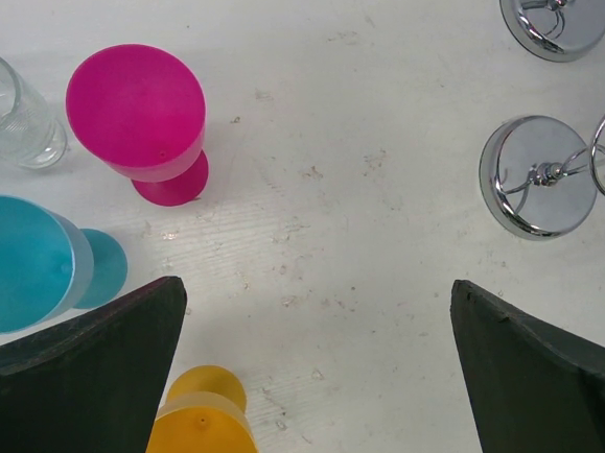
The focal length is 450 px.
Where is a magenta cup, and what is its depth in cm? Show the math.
Location: (136, 100)
Opposite edges: (109, 165), (190, 71)
Span in pixels = √((190 − 109)² + (165 − 71)²) = 124 px
Real span ≈ 8.0 cm
Depth = focal length × real span ÷ span in pixels = 450 × 8.0 ÷ 124 = 29.0 cm
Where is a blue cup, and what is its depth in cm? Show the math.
Location: (9, 267)
Opposite edges: (18, 198), (18, 329)
Span in pixels = 329 − 198 = 131 px
Real span ≈ 7.8 cm
Depth = focal length × real span ÷ span in pixels = 450 × 7.8 ÷ 131 = 26.8 cm
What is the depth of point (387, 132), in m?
0.500
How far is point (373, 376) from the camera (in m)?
0.471
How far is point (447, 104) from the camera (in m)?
0.520
